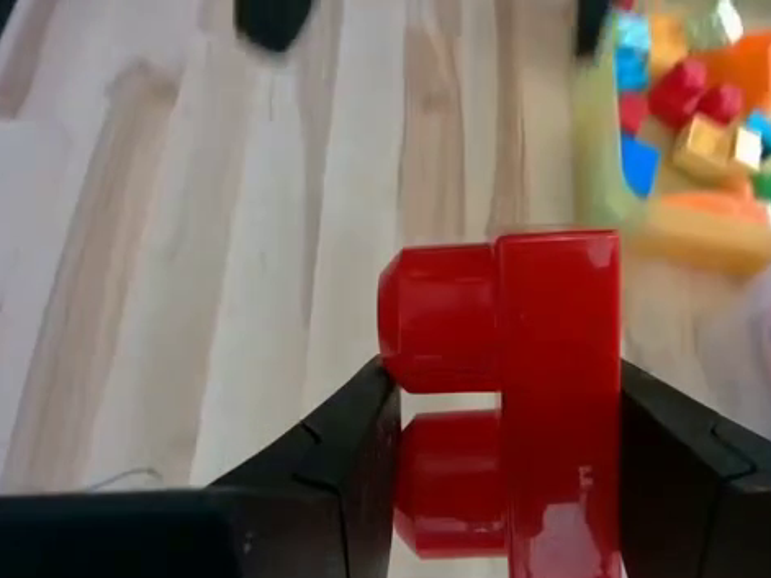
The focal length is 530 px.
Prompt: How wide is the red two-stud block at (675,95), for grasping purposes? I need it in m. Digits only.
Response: 0.031

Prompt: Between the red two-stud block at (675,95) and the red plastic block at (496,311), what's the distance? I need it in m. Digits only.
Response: 0.371

